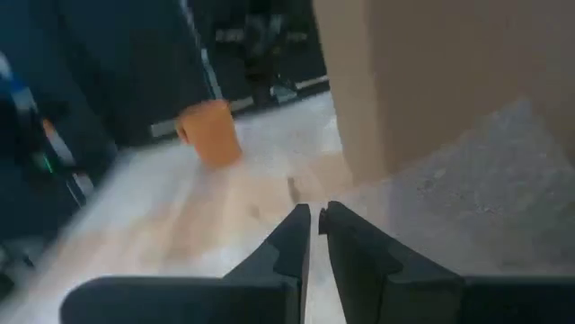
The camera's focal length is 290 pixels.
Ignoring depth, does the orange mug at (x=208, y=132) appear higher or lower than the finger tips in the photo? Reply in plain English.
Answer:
In the photo, the orange mug at (x=208, y=132) appears higher than the finger tips.
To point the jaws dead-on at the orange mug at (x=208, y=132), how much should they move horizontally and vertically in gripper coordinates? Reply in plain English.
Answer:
The sideways and vertical offset from the gripper's axis to the orange mug at (x=208, y=132) is 14.5 cm to the left and 6.9 cm down.
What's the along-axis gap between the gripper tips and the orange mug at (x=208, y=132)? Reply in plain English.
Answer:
Along the tool axis, the orange mug at (x=208, y=132) sits beyond the tool tip by 38.4 cm.
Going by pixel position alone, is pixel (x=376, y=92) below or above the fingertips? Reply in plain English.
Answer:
In the photo, pixel (x=376, y=92) is above the fingertips.
